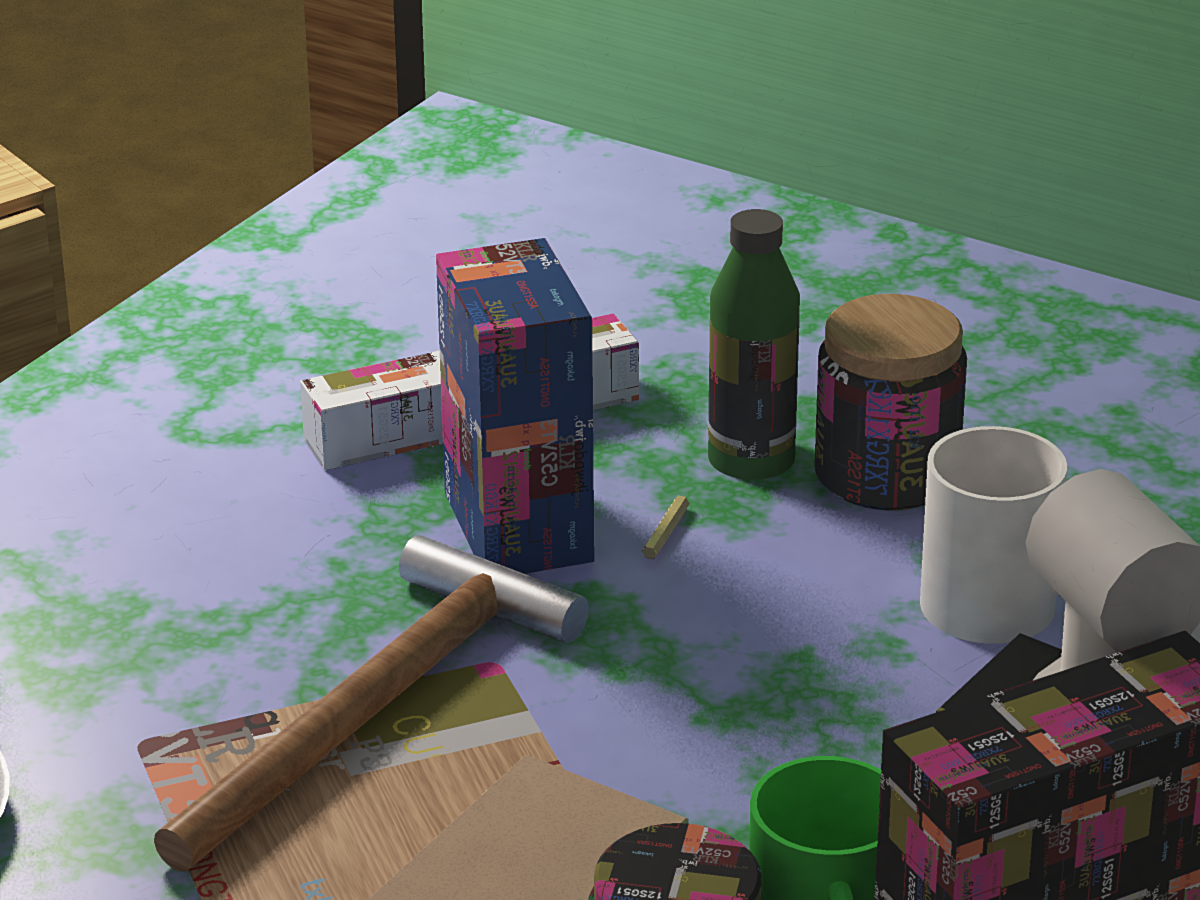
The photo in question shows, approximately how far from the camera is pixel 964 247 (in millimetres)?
2168

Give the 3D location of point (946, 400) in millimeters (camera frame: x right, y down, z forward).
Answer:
(198, -28, 1866)

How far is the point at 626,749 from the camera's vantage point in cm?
170.9

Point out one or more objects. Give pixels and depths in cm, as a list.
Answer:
- hammer [374, 685]: 172.0 cm
- bottle [753, 353]: 188.3 cm

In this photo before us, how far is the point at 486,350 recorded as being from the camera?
5.782 feet

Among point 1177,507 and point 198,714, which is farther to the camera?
point 1177,507

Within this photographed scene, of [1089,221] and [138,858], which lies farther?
[1089,221]

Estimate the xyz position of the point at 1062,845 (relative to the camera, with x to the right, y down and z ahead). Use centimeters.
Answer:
(19.0, 16.2, 134.5)

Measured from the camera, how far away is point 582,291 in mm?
2121

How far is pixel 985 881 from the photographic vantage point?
1333 millimetres

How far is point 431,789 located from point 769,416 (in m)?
0.351

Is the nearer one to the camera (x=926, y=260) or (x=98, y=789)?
(x=98, y=789)

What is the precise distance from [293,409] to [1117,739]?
784 mm

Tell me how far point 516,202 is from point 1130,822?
3.171 ft

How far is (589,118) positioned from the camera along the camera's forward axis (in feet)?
7.573

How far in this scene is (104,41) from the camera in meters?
4.403

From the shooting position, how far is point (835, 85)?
2.181m

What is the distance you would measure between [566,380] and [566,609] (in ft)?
0.410
